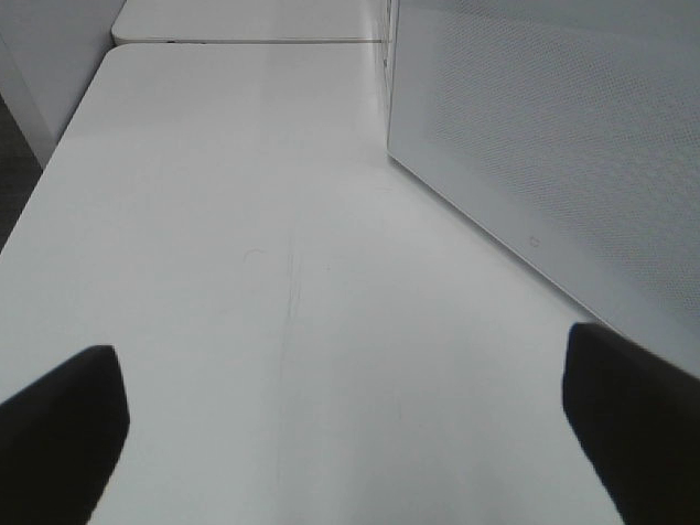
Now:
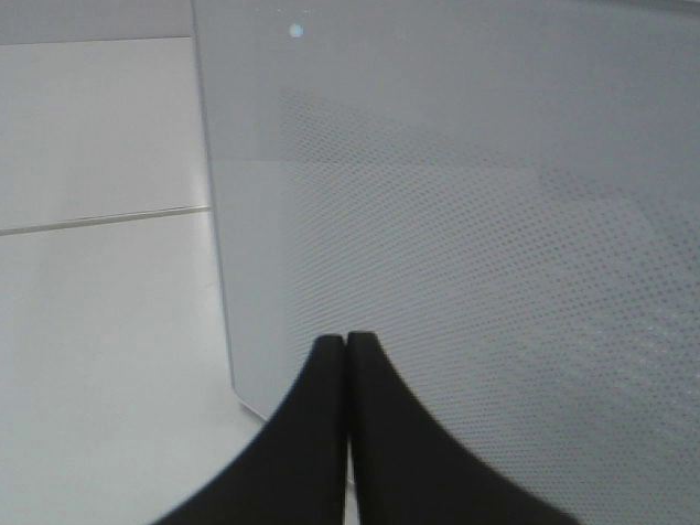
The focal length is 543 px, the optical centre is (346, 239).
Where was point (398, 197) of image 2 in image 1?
[500, 23]
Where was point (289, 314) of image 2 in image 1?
[430, 96]
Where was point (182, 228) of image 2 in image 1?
[355, 53]
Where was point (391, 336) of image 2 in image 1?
[485, 106]
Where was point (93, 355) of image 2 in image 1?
[301, 123]
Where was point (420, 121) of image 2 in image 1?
out of view
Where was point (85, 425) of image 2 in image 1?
[300, 157]
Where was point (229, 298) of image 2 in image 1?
[395, 86]
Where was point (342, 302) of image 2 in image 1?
[461, 86]
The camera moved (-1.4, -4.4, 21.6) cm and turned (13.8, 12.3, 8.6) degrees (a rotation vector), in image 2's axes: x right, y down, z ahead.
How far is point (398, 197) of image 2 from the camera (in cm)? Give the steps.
Match in image 1: (500, 23)
Lens distortion: small
Without the rotation = (500, 23) rotated by (-13.8, -12.3, -8.6) degrees = (352, 158)
Disparity in x = 352 − 398 = -46 px
Pixels from centre = 352 − 346 = 6 px
Depth = (focal length × move right − pixels from centre × move ahead) / disparity = (543 × (-1.4) − 6 × 21.6) / (-46) = (-760.2 − 129.6) / (-46) = -889.8 / (-46) = 19.3 cm
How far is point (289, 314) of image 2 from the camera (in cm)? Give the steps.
Match in image 1: (430, 96)
Lens distortion: small
Without the rotation = (430, 96) rotated by (-13.8, -12.3, -8.6) degrees = (300, 229)
Disparity in y = 229 − 314 = -85 px
Pixels from centre = 229 − 239 = -10 px
Depth = (focal length × move down − pixels from centre × move ahead) / disparity = (543 × (-4.4) − (-10) × 21.6) / (-85) = (-2389.2 − (-216)) / (-85) = -2173.2 / (-85) = 25.6 cm
